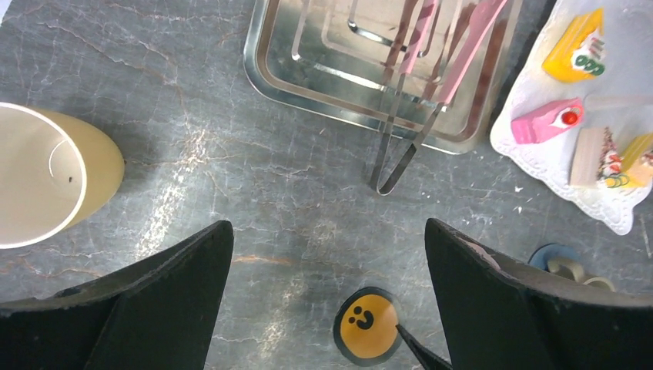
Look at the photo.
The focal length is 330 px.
gap fingertips the yellow mug: 250 mm
remaining TCP advance to the orange coaster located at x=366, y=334: 24 mm
the pink cake offset from gripper (L/R): Right by 219 mm
L/R of the orange coaster w.r.t. gripper: Right
tool tip to the pink cake along axis: 184 mm
